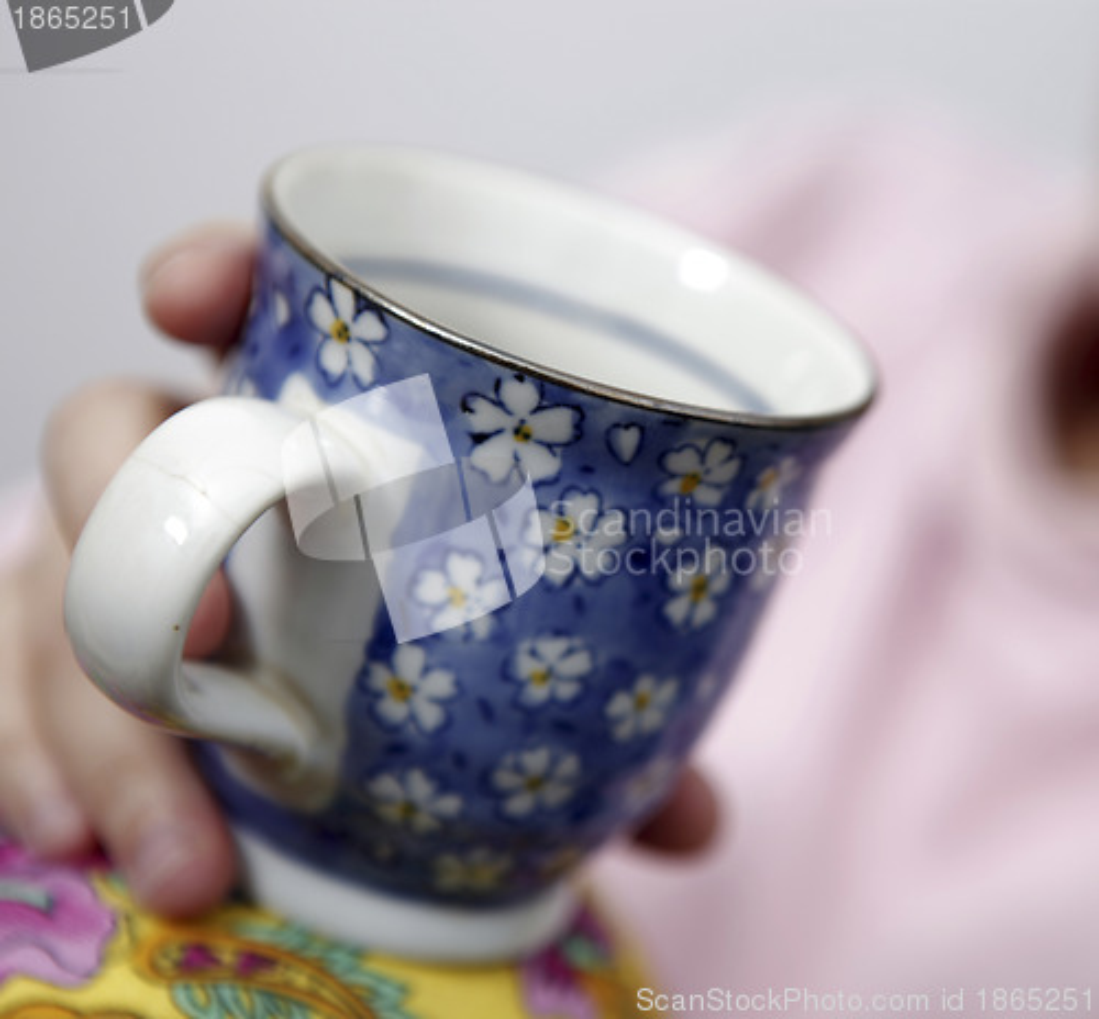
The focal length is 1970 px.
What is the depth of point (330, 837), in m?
0.285
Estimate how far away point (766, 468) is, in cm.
26.5
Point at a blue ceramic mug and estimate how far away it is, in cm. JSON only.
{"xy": [462, 536], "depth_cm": 25.2}
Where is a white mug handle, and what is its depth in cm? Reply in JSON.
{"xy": [172, 574], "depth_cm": 23.2}
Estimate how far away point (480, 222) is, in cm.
33.0
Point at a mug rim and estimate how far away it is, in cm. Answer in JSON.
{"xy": [541, 367], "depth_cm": 24.8}
